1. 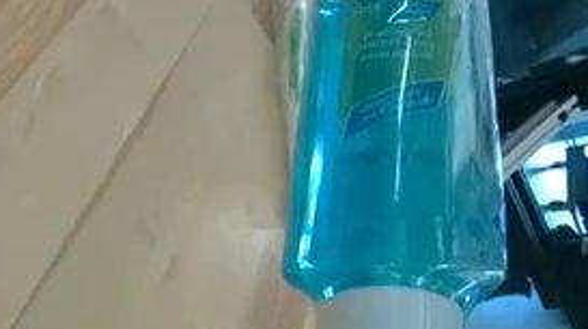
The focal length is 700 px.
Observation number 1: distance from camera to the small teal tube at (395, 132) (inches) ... 4
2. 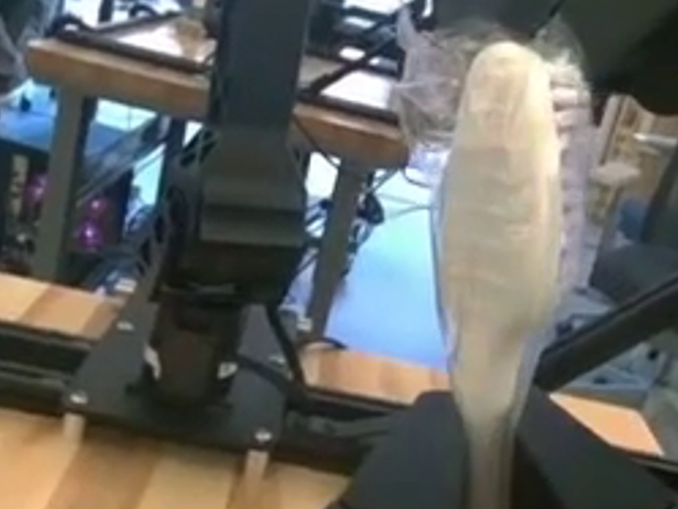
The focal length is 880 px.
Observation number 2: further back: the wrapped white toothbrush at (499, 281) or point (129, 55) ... point (129, 55)
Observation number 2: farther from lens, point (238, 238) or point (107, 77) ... point (107, 77)
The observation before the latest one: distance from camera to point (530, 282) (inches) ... 30
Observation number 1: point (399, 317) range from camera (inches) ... 4
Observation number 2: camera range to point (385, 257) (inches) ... 136
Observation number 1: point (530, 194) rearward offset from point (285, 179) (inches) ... 15
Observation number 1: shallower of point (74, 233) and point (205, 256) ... point (74, 233)
